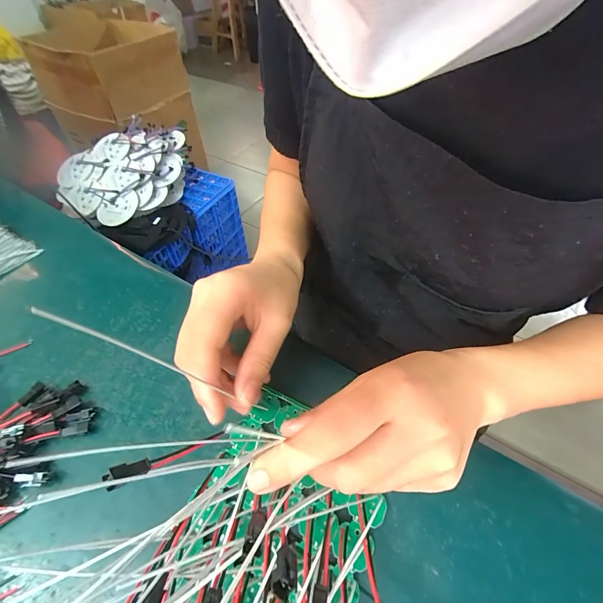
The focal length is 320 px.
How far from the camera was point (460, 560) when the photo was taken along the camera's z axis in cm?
18.4

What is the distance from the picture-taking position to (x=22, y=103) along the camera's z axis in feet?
4.572

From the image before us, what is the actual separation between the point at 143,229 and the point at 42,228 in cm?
48.1

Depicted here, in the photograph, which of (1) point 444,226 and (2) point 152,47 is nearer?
(1) point 444,226

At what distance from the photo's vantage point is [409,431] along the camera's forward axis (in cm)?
15.0

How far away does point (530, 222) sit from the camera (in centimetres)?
18.0

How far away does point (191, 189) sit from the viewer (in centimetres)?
104.2

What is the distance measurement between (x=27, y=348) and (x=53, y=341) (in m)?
0.019

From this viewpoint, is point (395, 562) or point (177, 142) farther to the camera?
point (177, 142)

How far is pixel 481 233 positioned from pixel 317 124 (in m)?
0.140

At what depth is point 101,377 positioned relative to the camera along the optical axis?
0.860ft

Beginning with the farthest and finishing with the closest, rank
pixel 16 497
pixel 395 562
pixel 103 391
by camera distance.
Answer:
1. pixel 103 391
2. pixel 16 497
3. pixel 395 562

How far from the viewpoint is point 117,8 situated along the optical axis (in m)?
1.987

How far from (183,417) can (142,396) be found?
1.56 inches

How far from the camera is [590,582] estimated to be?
0.584ft

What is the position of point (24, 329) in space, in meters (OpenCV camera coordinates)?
(-0.248, 0.025, 0.288)

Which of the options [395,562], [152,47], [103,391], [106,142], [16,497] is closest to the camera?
[395,562]

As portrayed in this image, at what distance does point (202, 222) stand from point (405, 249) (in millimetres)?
863

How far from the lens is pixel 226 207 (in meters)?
1.073

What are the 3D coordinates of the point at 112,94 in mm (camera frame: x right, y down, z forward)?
(-655, -718, 1117)

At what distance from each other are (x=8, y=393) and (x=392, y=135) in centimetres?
34.0

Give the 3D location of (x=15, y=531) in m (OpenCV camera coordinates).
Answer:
(-0.176, 0.141, 0.198)

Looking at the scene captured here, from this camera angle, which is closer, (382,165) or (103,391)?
(382,165)
